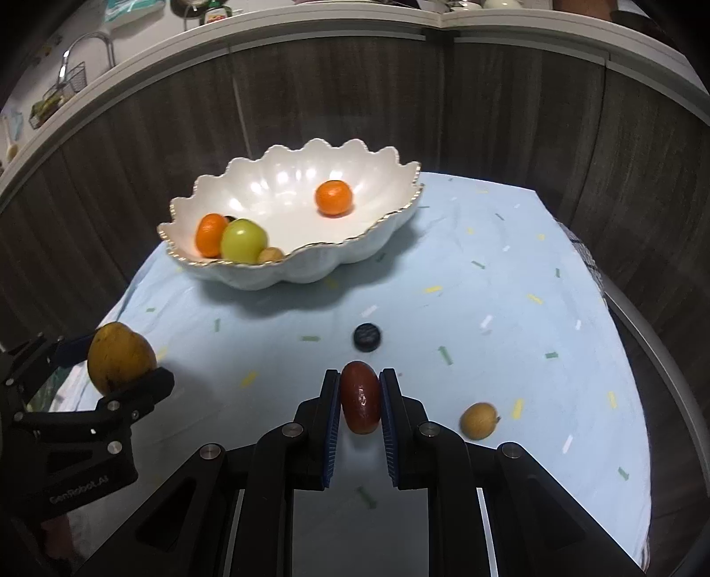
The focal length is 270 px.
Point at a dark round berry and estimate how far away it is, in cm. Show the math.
Position in the image: (367, 337)
Edge pixels: (367, 322), (367, 352)
Size in pixels = 352 − 322 = 30 px
Actual size ≈ 2.2 cm
Depth = focal length × actual size ÷ size in pixels = 270 × 2.2 ÷ 30 = 19.8 cm
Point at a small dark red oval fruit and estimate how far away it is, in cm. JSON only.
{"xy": [360, 396], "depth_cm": 10.5}
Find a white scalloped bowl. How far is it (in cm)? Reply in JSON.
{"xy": [310, 270], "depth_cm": 19.4}
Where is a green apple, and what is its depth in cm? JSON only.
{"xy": [243, 241], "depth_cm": 22.7}
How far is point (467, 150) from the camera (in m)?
0.494
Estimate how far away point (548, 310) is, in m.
0.204
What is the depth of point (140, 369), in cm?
10.9
